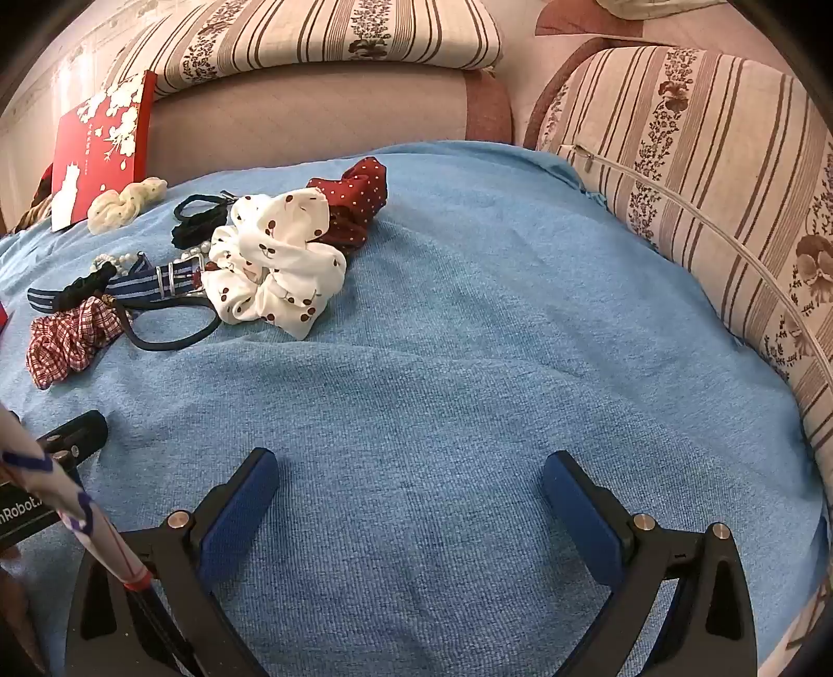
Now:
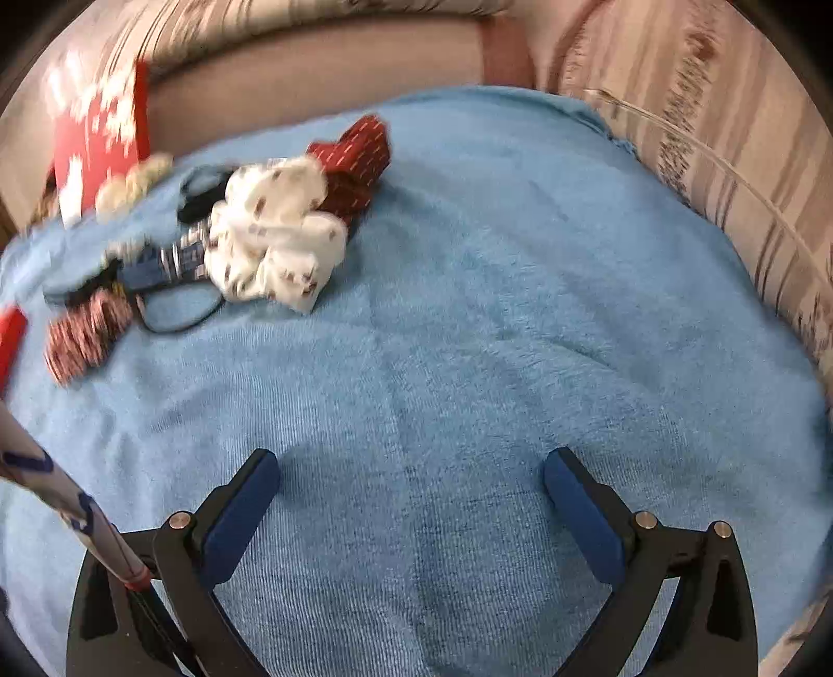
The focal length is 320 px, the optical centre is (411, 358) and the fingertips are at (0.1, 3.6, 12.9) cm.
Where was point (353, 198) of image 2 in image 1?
[350, 234]
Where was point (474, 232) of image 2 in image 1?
[462, 270]
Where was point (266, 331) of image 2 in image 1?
[263, 349]
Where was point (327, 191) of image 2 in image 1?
[329, 223]
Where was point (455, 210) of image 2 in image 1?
[445, 251]
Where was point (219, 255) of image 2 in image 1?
[217, 275]
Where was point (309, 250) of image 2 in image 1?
[313, 275]
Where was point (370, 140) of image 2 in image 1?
[371, 180]
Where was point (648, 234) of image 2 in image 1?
[620, 276]
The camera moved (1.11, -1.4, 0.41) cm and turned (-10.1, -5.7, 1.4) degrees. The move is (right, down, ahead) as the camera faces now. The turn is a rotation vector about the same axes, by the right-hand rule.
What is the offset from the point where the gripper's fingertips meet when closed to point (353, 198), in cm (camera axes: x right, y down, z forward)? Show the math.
Same point in image 1: (350, 234)
Lens distortion: too large to triangulate
Depth by eye ≈ 15.4 cm
Right of the camera ≈ -3.1 cm
Down from the camera ≈ -8.6 cm
Offset = (right, down, depth) − fingertips = (-3.1, -8.6, 15.4) − (0.1, 3.6, 12.9) = (-3.2, -12.2, 2.5) cm
Would closing now pinch that exact spot? no
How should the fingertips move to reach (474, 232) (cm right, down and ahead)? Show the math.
Same point in image 1: (462, 270)
Lens distortion: too large to triangulate
Depth by eye ≈ 15.4 cm
Right of the camera ≈ 3.2 cm
Down from the camera ≈ -6.5 cm
Offset = (right, down, depth) − fingertips = (3.2, -6.5, 15.4) − (0.1, 3.6, 12.9) = (3.1, -10.1, 2.5) cm
Would closing now pinch that exact spot? no
